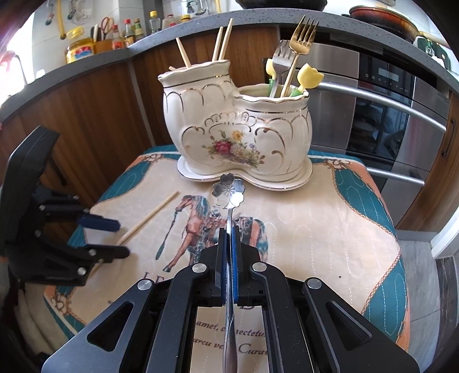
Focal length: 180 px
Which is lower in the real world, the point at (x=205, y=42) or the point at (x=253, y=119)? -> point at (x=253, y=119)
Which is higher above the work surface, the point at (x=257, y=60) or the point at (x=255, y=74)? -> point at (x=257, y=60)
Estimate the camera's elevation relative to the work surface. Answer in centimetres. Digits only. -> 15.3
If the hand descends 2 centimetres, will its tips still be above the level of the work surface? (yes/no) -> yes
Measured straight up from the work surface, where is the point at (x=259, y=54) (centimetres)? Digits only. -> 15.7
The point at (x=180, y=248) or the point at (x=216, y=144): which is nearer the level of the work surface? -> point at (x=180, y=248)
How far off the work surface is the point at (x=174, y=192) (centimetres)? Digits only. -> 0.0
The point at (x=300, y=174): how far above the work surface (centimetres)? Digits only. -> 1.9
